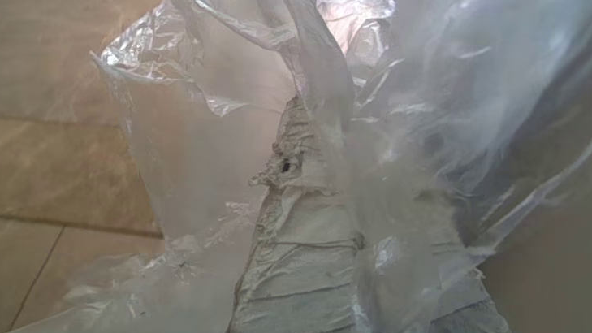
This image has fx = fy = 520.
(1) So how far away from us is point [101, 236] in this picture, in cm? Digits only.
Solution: 90.8
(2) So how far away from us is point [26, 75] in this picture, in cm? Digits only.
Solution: 120.9
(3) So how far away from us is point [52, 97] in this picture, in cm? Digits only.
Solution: 115.8
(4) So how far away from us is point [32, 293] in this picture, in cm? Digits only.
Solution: 83.8
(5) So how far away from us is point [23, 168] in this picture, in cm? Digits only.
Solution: 101.4
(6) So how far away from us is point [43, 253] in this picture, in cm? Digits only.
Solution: 88.6
